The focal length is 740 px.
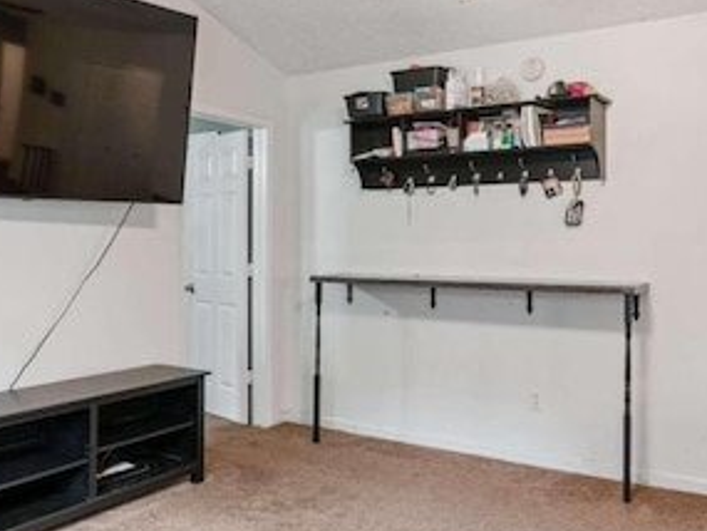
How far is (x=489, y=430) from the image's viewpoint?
4228 mm

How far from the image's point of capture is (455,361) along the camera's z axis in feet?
14.3

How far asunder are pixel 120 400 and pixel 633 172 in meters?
2.72

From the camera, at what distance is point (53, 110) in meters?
2.96

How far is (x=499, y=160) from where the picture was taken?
4.09 m

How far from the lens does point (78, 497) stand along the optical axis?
3.08 meters

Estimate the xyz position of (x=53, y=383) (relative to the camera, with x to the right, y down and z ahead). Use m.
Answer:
(-1.38, 0.54, 3.34)

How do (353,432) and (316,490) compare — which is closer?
(316,490)

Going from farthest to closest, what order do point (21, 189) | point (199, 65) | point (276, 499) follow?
point (199, 65) → point (276, 499) → point (21, 189)

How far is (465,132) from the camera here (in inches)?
160

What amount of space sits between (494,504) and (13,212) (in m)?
2.53

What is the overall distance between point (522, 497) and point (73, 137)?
260 centimetres

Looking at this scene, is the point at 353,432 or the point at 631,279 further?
the point at 353,432

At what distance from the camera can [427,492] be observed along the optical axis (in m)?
3.59

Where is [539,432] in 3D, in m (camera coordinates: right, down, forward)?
(1.00, 0.90, 4.07)

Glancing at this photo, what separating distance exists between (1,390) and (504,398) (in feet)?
8.48

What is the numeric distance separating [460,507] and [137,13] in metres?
2.63

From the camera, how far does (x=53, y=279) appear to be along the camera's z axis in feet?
11.1

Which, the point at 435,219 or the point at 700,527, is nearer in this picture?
the point at 700,527

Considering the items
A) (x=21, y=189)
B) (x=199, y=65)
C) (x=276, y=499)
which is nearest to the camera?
(x=21, y=189)

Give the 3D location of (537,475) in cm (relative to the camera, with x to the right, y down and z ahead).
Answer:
(94, 108, 390)

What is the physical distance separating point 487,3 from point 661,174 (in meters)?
1.21

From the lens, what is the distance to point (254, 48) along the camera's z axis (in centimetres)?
450
